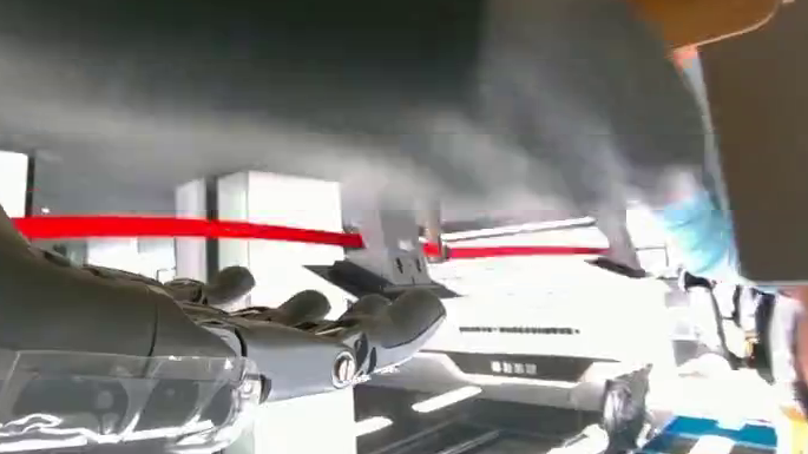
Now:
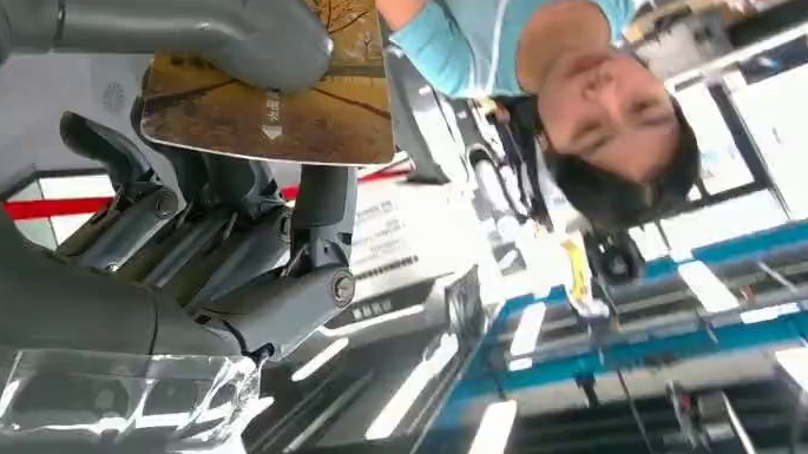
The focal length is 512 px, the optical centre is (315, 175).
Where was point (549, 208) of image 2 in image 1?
[774, 363]
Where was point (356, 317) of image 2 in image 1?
[494, 370]
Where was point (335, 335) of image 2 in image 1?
[468, 380]
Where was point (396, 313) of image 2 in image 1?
[540, 381]
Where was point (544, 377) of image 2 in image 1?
out of view
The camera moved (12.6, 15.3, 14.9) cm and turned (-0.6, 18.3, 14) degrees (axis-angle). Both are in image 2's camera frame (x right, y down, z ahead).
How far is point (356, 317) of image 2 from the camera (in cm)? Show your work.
Same point in image 1: (494, 370)
Lens distortion: small
Without the rotation = (494, 370) rotated by (0.6, -18.3, -14) degrees = (362, 324)
Disparity in y = 324 - 317 = 7 px, too small to triangulate
Depth ≈ 757.3 cm
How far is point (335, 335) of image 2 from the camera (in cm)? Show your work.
Same point in image 1: (468, 380)
Lens distortion: small
Without the rotation = (468, 380) rotated by (0.6, -18.3, -14) degrees = (343, 342)
Disparity in x = 343 - 335 = 8 px, too small to triangulate
Depth ≈ 777.4 cm
